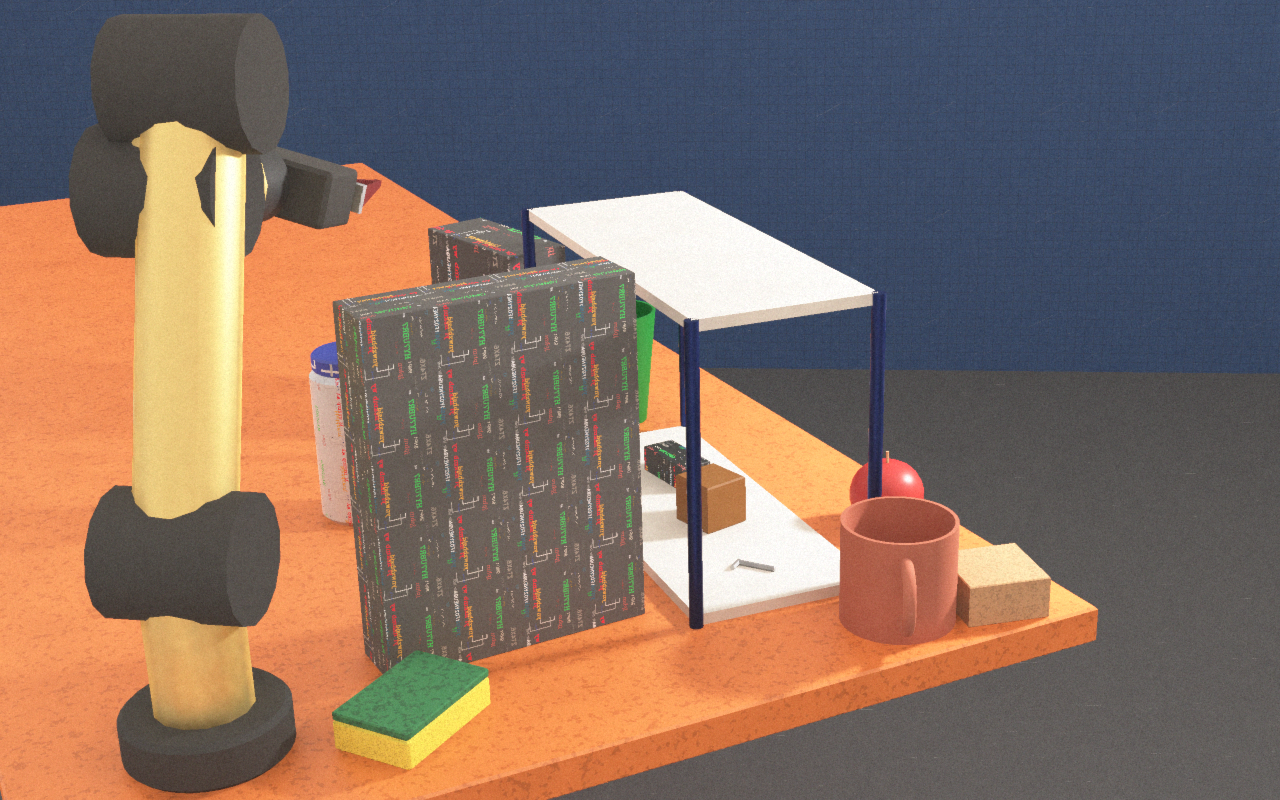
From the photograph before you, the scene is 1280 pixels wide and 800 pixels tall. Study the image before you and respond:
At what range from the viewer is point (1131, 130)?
14.252ft

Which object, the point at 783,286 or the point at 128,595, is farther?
the point at 783,286

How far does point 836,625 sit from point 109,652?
21.69 inches

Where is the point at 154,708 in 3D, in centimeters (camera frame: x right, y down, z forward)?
(-32.0, 20.3, 111.6)

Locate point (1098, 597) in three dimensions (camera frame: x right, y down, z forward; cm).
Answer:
(90.2, 38.9, 333.5)

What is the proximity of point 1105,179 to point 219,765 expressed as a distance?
370.8 cm

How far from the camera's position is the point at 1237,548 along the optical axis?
3526 mm

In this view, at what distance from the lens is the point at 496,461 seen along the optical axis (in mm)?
1211

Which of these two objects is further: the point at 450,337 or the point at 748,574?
the point at 748,574

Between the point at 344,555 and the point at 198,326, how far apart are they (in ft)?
1.350

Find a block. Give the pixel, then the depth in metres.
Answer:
[716, 498], 1.422 metres

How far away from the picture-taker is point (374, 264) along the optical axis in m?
2.297

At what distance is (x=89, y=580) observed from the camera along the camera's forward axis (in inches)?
41.94

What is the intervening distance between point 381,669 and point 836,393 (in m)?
3.318

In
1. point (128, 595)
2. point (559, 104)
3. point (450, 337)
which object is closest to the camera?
point (128, 595)

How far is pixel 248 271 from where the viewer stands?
228.1 centimetres

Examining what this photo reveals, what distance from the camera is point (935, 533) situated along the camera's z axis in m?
1.304

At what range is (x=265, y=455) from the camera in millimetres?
1650
